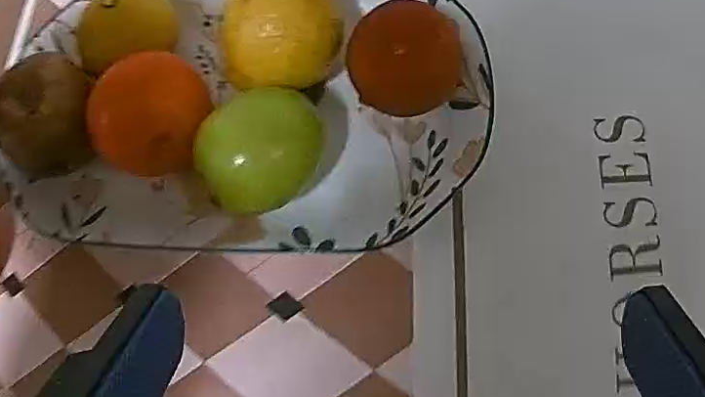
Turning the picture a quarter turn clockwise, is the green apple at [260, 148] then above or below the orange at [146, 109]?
below
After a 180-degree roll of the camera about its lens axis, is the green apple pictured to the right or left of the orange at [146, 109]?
left
